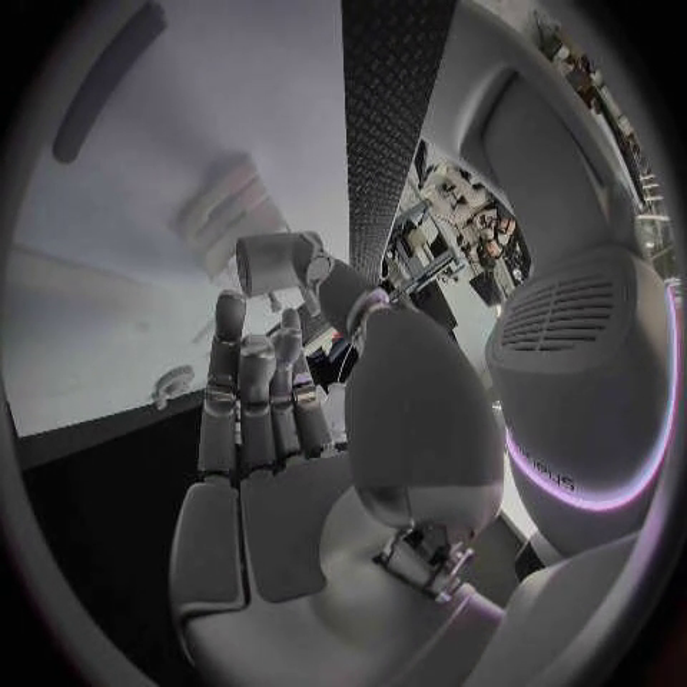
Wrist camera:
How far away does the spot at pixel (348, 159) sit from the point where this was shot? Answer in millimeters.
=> 134 mm.
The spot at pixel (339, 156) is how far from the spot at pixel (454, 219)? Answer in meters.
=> 2.318 m.
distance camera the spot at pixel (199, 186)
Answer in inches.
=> 3.0 in.
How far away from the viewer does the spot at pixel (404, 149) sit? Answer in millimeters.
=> 156 mm.
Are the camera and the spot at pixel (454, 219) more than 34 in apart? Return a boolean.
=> True
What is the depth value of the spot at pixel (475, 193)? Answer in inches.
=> 56.2 in.
